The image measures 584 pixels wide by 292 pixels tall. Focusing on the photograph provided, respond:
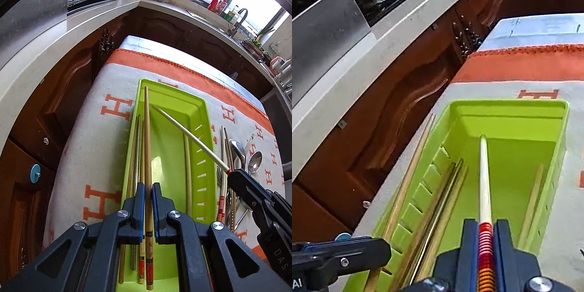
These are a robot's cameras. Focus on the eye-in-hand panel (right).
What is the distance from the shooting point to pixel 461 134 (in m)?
0.294

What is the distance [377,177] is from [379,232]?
0.218m

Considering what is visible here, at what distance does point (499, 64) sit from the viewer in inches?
14.97

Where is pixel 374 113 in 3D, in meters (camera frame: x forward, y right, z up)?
(0.400, -0.090, 0.045)

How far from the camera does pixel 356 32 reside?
39.9cm

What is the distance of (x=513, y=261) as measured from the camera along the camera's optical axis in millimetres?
88

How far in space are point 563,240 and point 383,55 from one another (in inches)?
12.23

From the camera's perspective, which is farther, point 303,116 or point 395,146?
point 395,146

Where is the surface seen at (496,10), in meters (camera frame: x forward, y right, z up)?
(0.634, 0.129, 0.328)

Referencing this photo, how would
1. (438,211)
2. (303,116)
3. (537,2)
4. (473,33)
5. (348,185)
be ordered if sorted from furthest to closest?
1. (537,2)
2. (473,33)
3. (348,185)
4. (303,116)
5. (438,211)

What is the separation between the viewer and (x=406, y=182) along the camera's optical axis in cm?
23.6

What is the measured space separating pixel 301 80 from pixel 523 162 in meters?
0.289

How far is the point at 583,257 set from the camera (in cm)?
17.4

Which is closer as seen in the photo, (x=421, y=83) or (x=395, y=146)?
(x=395, y=146)

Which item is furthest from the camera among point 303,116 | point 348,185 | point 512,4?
point 512,4

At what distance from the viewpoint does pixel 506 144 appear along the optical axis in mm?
276

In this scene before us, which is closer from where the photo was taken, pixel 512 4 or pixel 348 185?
pixel 348 185

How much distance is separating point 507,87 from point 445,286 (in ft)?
0.969

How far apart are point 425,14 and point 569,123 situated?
0.938 ft

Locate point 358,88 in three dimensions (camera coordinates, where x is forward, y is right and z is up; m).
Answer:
(0.350, -0.100, 0.070)

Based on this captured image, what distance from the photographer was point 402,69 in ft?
1.416

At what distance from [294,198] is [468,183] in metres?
0.210

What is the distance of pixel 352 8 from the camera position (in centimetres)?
38.5
